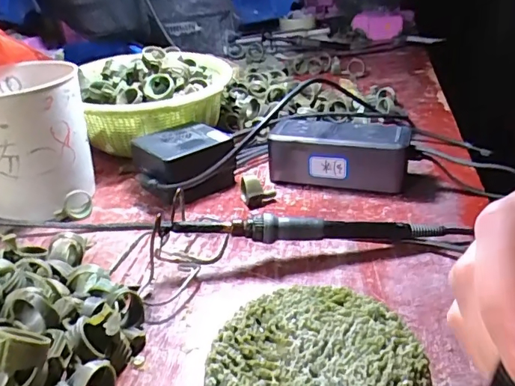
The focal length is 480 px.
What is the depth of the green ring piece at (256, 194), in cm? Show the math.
Opposite edges: (241, 193), (276, 193)
Real size ≈ 3.2 cm
Size in the image = 276 − 241 = 35 px
Distance = focal length × real size ÷ size in the image = 480 × 3.2 ÷ 35 = 43.9 cm
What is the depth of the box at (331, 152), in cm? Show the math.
Opposite edges: (268, 146), (407, 160)
Real size ≈ 13.6 cm
Size in the image = √((407 − 268)² + (160 − 146)²) = 140 px
Distance = focal length × real size ÷ size in the image = 480 × 13.6 ÷ 140 = 46.6 cm
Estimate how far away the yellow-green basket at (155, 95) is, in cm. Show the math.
Opposite edges: (83, 111), (233, 72)
Real size ≈ 18.3 cm
Size in the image = √((233 − 83)² + (111 − 72)²) = 155 px
Distance = focal length × real size ÷ size in the image = 480 × 18.3 ÷ 155 = 56.7 cm
